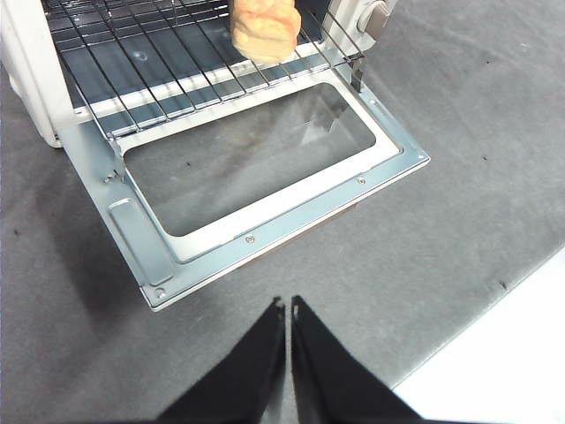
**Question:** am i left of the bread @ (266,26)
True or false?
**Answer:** False

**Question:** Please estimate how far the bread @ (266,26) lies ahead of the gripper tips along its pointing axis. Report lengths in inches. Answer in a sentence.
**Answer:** Looking down the gripper's axis, the fingertips are behind the bread @ (266,26) by 9.2 in.

